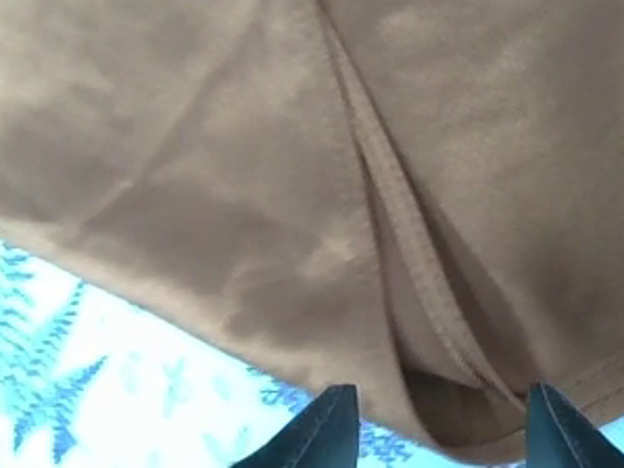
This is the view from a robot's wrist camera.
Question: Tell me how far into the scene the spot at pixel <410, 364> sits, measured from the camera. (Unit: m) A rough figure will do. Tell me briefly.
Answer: The camera is 0.22 metres from the spot at pixel <410, 364>.

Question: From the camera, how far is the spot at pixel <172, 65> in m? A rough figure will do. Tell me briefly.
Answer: It's about 0.25 metres away.

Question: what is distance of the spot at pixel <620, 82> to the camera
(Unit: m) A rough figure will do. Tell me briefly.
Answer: Estimated at 0.18 metres.

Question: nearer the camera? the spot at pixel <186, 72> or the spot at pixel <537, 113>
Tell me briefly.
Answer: The spot at pixel <537, 113> sits closer.

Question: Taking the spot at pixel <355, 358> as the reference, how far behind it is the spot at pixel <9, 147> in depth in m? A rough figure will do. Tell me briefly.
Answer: Around 0.04 metres deeper.

